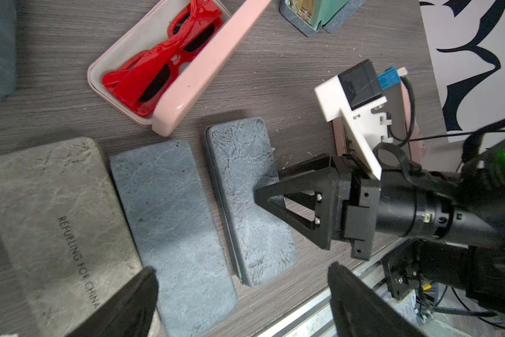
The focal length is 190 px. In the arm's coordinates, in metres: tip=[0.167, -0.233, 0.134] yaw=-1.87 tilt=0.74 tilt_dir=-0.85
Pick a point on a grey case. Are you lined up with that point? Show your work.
Grey case: pixel (242, 166)
Spot straight below the gripper: (197, 243)
Gap right in the picture ~ 0.043 m
Gap up in the picture ~ 0.067 m
Picture right, in the arm's axes = (cos(yaw), sin(yaw)) = (cos(-1.87), sin(-1.87)) = (-0.295, -0.956)
Picture up, in the arm's axes = (-sin(yaw), cos(yaw)) = (0.956, -0.295)
Move = gap right * picture right + gap up * picture up = 0.043 * (-0.295, -0.956) + 0.067 * (0.956, -0.295) = (0.051, -0.061) m
New position = tip + move = (0.167, -0.233) + (0.051, -0.061) = (0.218, -0.294) m
Distance to move = sqrt(0.051**2 + (-0.061)**2) = 0.080 m
Lined up (within 0.02 m)? 0.080 >= 0.02, so no
